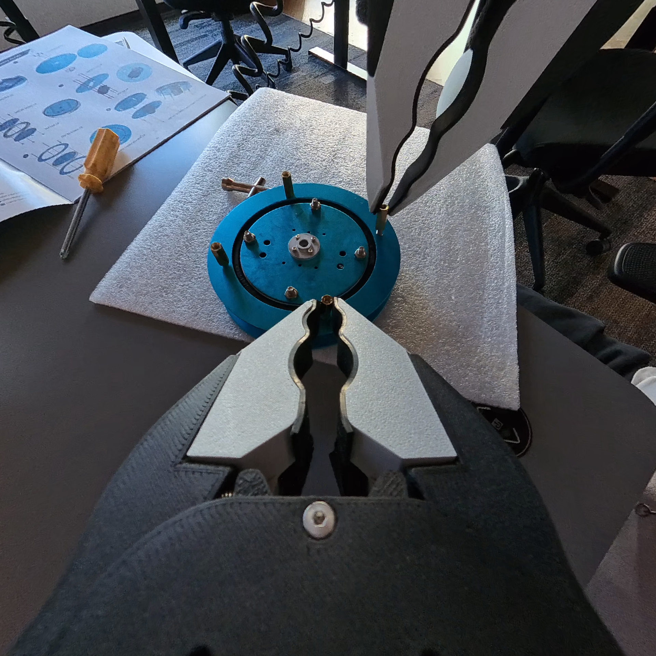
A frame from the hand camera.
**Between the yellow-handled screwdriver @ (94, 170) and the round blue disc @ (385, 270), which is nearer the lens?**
the round blue disc

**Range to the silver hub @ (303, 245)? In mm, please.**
176mm

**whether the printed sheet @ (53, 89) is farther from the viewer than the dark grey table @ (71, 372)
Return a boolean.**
true

